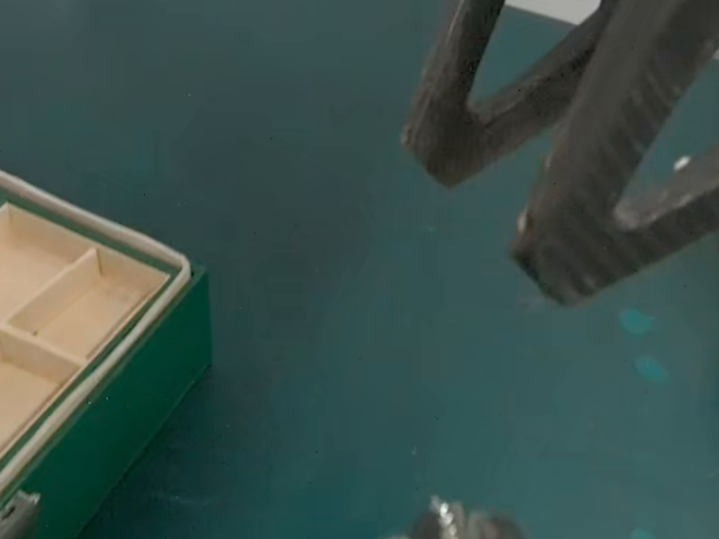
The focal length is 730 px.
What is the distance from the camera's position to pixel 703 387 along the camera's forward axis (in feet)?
1.197

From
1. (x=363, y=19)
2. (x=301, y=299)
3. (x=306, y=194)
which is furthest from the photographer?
(x=363, y=19)

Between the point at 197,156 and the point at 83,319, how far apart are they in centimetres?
16.2

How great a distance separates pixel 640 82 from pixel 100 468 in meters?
0.265

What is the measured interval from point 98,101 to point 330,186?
15.7cm

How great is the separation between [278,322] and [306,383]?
0.117ft

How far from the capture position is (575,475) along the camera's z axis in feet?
1.089

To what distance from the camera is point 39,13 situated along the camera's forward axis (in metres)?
0.536

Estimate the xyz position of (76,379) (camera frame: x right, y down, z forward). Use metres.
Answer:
(-0.095, 0.033, 0.282)

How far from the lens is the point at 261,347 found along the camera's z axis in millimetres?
367

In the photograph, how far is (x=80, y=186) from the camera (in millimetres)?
428

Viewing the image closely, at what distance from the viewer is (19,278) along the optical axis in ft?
1.056

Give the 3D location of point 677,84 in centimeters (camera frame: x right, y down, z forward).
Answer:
(4.4, -2.4, 9.3)

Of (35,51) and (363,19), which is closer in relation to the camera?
(35,51)

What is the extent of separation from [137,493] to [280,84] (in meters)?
0.274

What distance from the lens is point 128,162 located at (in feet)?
1.455

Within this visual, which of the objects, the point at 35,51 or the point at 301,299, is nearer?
the point at 301,299

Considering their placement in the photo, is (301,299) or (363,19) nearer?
(301,299)

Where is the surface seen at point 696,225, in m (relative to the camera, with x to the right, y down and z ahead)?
(0.053, -0.006, 0.110)

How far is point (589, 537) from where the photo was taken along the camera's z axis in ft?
1.033

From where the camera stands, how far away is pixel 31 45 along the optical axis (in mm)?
510

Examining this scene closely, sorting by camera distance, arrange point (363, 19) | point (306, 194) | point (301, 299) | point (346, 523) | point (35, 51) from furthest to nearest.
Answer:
point (363, 19) → point (35, 51) → point (306, 194) → point (301, 299) → point (346, 523)

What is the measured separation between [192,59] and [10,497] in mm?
325
